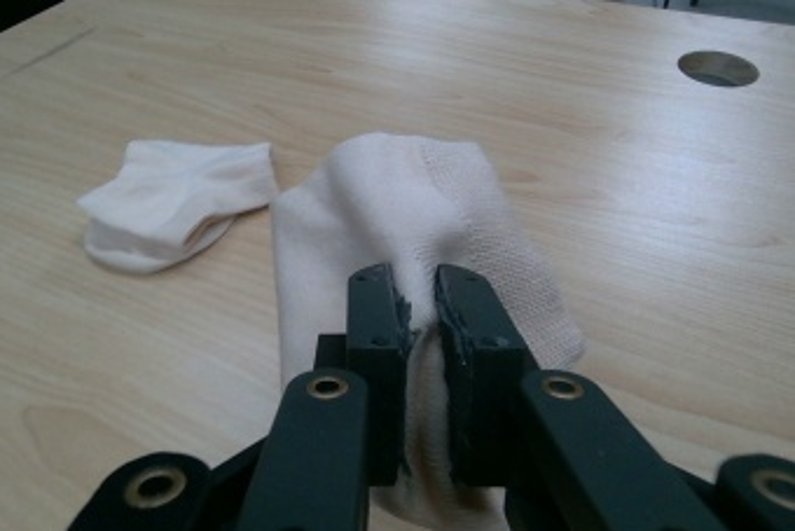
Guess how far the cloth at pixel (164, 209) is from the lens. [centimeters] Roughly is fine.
25 cm

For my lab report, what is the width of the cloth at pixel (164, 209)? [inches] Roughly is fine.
3 in

